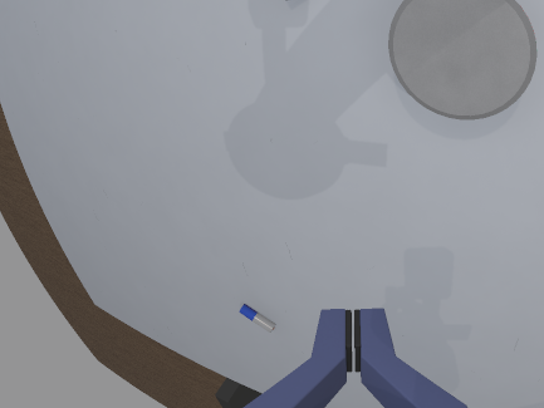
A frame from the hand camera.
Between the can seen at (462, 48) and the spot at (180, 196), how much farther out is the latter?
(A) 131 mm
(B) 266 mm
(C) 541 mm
(B) 266 mm
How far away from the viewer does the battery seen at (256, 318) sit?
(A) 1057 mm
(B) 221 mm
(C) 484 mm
(C) 484 mm
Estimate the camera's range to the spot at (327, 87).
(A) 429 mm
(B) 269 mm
(B) 269 mm
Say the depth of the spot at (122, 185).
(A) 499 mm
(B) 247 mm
(A) 499 mm
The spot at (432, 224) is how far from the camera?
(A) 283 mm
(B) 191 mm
(A) 283 mm
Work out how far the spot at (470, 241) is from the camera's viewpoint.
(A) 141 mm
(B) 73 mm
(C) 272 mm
(C) 272 mm
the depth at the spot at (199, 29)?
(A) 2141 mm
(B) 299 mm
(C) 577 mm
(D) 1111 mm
(B) 299 mm
